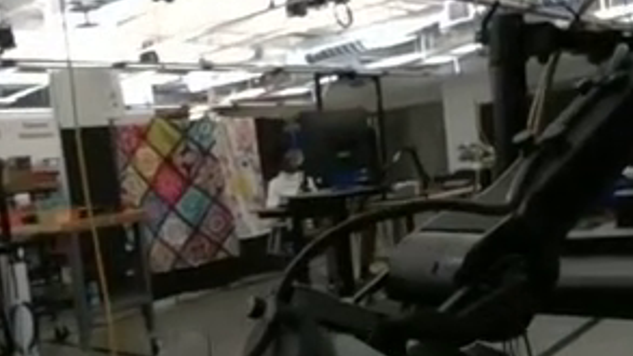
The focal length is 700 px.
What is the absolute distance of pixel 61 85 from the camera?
17.237 ft

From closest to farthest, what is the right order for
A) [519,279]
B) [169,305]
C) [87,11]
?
[519,279] < [87,11] < [169,305]

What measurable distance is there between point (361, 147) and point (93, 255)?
6.381 ft

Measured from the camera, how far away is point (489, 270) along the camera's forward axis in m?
0.38

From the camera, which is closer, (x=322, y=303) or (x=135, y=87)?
(x=322, y=303)

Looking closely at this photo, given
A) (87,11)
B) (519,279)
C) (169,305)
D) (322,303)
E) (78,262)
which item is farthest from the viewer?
(169,305)

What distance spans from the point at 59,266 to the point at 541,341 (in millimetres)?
3149

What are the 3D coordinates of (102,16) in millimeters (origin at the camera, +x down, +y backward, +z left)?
(-1307, -5566, 1726)

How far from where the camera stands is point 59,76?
17.240 ft

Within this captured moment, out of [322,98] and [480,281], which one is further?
[322,98]

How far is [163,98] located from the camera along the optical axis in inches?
244.95

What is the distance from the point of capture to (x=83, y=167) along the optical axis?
4.66 meters

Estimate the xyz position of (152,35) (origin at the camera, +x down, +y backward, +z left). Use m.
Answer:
(-1.179, -5.774, 1.367)

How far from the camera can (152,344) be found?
4627 millimetres

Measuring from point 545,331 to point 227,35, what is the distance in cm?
349.9

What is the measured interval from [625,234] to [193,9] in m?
5.11

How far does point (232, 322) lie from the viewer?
505.4 centimetres

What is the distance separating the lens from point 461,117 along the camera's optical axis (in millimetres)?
5592

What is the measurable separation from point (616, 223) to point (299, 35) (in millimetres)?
4857

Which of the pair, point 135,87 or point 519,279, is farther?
point 135,87

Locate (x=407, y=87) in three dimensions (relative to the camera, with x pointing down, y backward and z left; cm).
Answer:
(-69.5, -572.2, -67.7)

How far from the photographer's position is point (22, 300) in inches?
133.57

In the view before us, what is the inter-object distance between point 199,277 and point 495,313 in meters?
6.07
